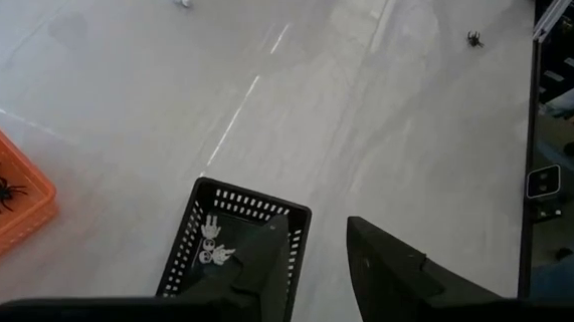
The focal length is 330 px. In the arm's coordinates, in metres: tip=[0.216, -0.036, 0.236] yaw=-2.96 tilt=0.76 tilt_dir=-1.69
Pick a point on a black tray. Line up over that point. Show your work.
Black tray: pixel (233, 240)
Going straight down, the gripper lands at: (235, 277)
Error right in the picture ≈ -0.006 m
Error up in the picture ≈ 0.036 m
Picture right, in the arm's axes = (cos(yaw), sin(yaw)) = (cos(-2.96), sin(-2.96)) = (-0.984, -0.181)
Picture up, in the arm's axes = (-sin(yaw), cos(yaw)) = (0.181, -0.984)
Move = error right × picture right + error up × picture up = -0.006 × (-0.984, -0.181) + 0.036 × (0.181, -0.984) = (0.012, -0.034) m
Goal = tip + move = (0.216, -0.036) + (0.012, -0.034) = (0.228, -0.070) m
Length of the move = √(0.012² + (-0.034)²) = 0.036 m
Lined up already (within 0.02 m)? 0.036 ≥ 0.02, so no
